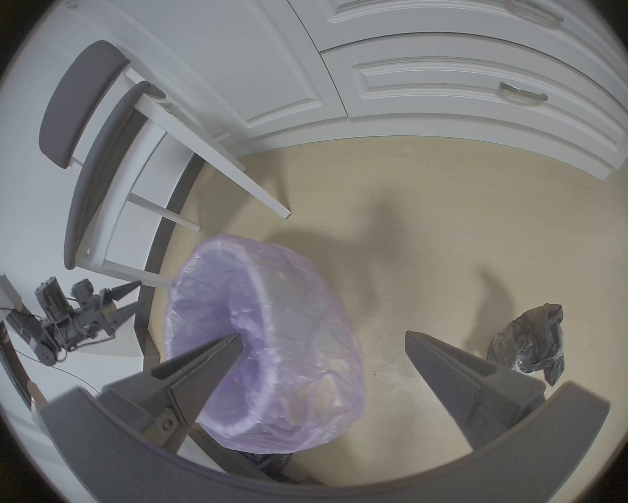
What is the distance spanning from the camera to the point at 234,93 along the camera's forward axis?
378 millimetres

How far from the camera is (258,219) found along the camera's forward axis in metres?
0.544

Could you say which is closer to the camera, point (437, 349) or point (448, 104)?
point (437, 349)

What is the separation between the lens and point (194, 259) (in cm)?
21.9

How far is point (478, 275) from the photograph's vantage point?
250 mm

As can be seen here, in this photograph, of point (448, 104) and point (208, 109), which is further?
point (208, 109)

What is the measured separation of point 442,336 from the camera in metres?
0.255

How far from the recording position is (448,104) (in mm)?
246

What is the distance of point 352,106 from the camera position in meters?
0.351

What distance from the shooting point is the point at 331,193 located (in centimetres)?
44.8

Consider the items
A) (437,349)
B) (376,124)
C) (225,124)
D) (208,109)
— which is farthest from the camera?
(225,124)

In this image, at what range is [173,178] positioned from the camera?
83.4cm

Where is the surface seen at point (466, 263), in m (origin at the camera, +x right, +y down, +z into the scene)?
(0.283, 0.024, 0.266)

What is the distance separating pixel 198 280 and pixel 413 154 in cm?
51.9

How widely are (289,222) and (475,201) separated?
0.447 meters

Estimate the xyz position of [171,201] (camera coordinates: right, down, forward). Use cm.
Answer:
(-83.8, -28.8, 86.1)

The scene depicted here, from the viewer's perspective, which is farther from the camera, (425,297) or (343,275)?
(343,275)

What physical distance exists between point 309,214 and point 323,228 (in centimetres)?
6.3

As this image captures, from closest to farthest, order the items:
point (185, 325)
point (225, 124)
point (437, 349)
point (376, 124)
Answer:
1. point (437, 349)
2. point (185, 325)
3. point (376, 124)
4. point (225, 124)

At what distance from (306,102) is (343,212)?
1.006ft

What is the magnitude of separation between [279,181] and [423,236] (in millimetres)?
451

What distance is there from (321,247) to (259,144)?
1.683 ft

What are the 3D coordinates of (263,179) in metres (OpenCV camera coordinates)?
(-0.183, -0.255, 0.600)
